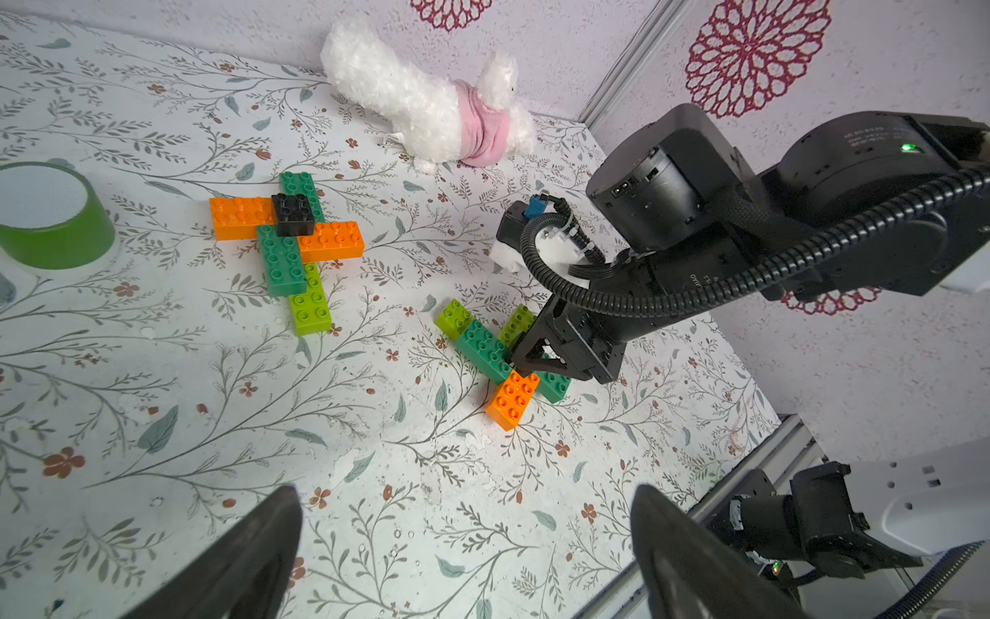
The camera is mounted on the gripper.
Relative to where the gripper currently aims, the small black square brick lies 16.6 cm left and 1.2 cm up.
Counting only the direction the gripper points, the small black square brick is ahead of the jaw tips by 26.3 cm.
